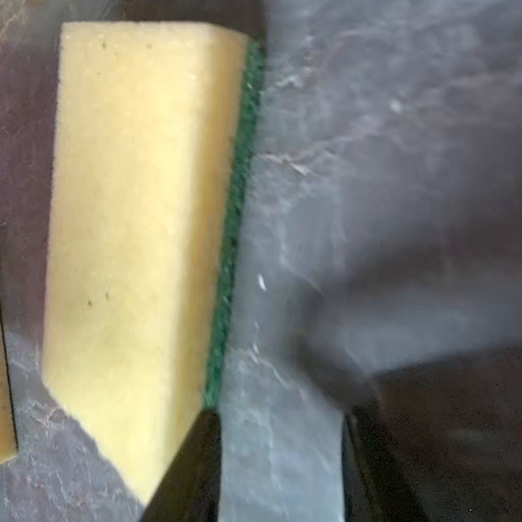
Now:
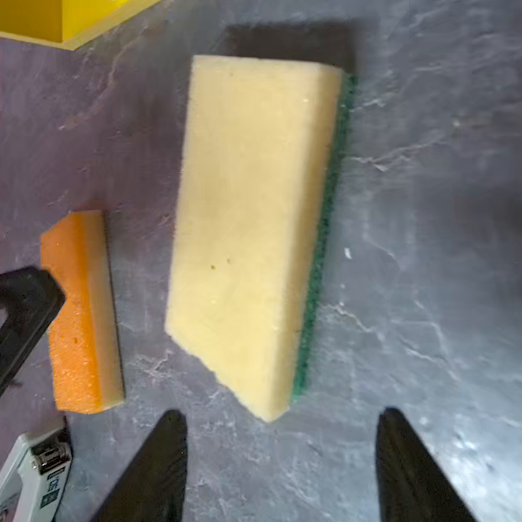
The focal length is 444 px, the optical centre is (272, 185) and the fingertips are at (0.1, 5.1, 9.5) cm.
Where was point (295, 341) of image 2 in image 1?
[194, 401]
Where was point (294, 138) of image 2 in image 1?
[180, 129]
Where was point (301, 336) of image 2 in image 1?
[204, 393]
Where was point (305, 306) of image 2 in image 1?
[208, 353]
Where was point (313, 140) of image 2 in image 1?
[205, 131]
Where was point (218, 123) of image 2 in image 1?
[91, 112]
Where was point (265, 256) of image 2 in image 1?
[149, 291]
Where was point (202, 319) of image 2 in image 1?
[79, 372]
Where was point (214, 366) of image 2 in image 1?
[95, 433]
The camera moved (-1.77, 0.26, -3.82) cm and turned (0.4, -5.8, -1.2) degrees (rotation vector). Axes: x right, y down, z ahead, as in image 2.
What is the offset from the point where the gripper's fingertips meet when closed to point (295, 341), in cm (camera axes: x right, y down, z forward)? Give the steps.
Same point in image 1: (194, 401)
Lens distortion: small
Corrected for the turn = (194, 401) rotated by (-0.4, 5.8, 1.2) degrees = (235, 401)
Parallax in x = 235 - 295 = -60 px
Pixels from centre = 235 - 272 = -37 px
Depth = (focal length × move right - pixels from centre × move ahead) / parallax = (444 × (-1.77) - (-37) × (-3.82)) / (-60) = (-785.88 - 141.34) / (-60) = -927.22 / (-60) = 15.5 cm
Right of the camera ≈ 0.8 cm
Down from the camera ≈ 5.0 cm
From the fingertips = (right, down, depth) - fingertips = (0.8, 5.0, 15.5) - (0.1, 5.1, 9.5) = (0.7, -0.1, 6.0) cm
Between the fingers? no
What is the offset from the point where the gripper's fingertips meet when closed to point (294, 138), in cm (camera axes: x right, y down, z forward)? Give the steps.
Same point in image 1: (180, 129)
Lens distortion: small
Corrected for the turn = (180, 129) rotated by (-0.4, 5.8, 1.2) degrees = (227, 132)
Parallax in x = 227 - 294 = -67 px
Pixels from centre = 227 - 272 = -45 px
Depth = (focal length × move right - pixels from centre × move ahead) / parallax = (444 × (-1.77) - (-45) × (-3.82)) / (-67) = (-785.88 - 171.9) / (-67) = -957.78 / (-67) = 14.3 cm
Right of the camera = (x - centre x) × depth / focal length = (294 - 272) × 14.3 / 444 = 0.7 cm
Down from the camera = (y - centre y) × depth / focal length = (138 - 185) × 14.3 / 444 = -1.5 cm
From the fingertips = (right, down, depth) - fingertips = (0.7, -1.5, 14.3) - (0.1, 5.1, 9.5) = (0.6, -6.6, 4.8) cm
Between the fingers? no
